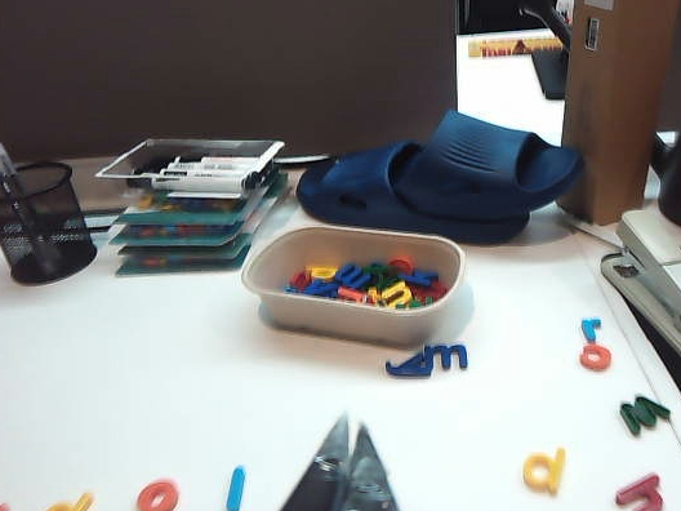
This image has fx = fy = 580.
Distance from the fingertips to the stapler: 442 mm.
